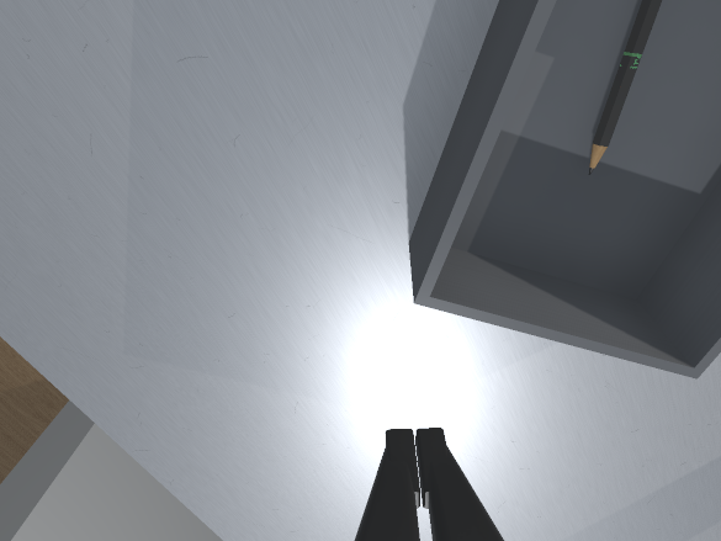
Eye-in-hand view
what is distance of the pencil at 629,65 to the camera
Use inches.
Roughly 8.9in.

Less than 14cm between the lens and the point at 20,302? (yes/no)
No.

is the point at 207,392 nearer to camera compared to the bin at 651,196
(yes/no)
No.

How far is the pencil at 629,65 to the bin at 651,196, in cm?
Roughly 8.1cm.

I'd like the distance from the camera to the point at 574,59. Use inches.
Roughly 9.2in.

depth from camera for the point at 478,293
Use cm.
Roughly 24.7cm.

